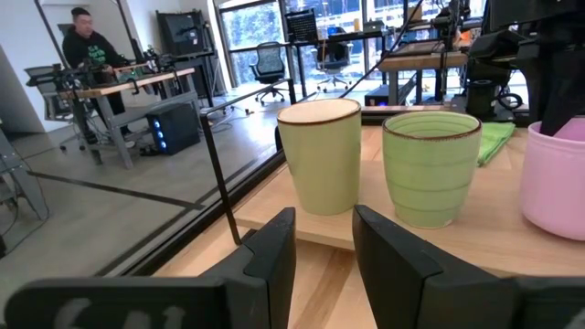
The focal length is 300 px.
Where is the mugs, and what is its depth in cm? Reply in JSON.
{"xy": [430, 164], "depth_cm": 26.1}
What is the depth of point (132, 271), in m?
0.35
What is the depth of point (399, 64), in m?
1.88
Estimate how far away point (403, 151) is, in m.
0.27
